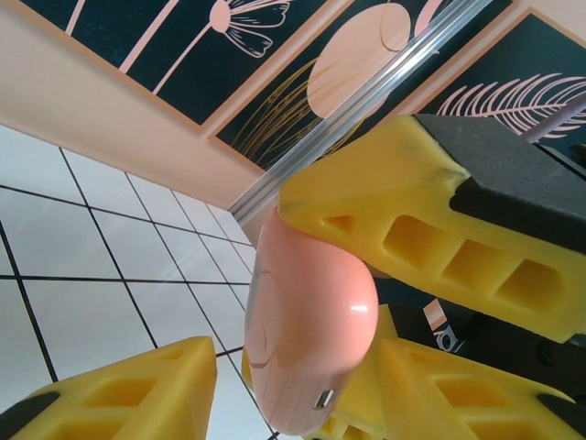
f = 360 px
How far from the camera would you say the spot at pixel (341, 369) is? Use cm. 7.8 cm.
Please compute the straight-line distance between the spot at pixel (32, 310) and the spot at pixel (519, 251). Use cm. 30.4 cm.
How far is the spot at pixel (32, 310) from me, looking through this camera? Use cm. 25.8 cm.
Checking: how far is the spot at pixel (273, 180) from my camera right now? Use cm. 82.8 cm.
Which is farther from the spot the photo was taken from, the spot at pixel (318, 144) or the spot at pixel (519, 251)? The spot at pixel (318, 144).
